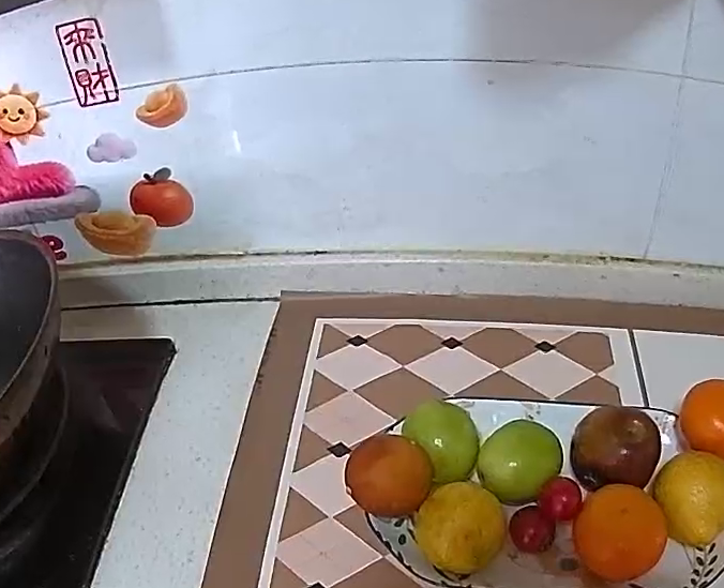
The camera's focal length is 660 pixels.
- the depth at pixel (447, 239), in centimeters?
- 59.6 centimeters
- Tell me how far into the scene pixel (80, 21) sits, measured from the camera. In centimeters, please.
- 47.2 centimeters
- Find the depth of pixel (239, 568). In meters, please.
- 0.425 meters
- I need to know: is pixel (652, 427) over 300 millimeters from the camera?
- Yes
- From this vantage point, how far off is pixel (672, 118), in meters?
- 0.482 meters
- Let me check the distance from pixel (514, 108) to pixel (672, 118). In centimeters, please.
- 13.0 centimeters
